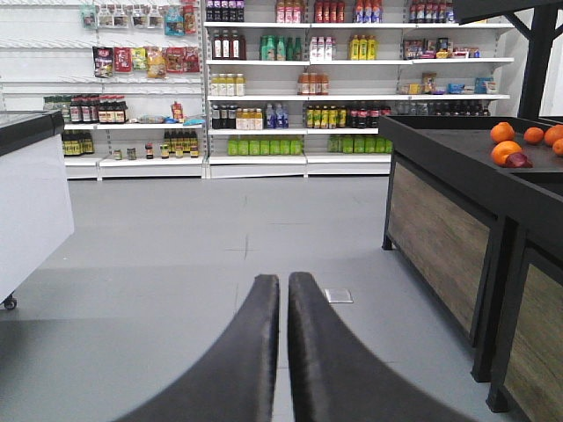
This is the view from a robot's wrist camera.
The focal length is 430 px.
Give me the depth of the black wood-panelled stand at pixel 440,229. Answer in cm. Maybe 172.4 cm.
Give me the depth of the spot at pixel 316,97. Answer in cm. Maybe 388.0 cm.
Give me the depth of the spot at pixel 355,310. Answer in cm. Maybe 187.4 cm.
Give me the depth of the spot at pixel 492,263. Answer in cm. Maybe 132.9 cm.
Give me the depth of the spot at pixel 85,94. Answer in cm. Maybe 399.4 cm.
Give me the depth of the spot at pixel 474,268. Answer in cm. Maybe 146.0 cm.
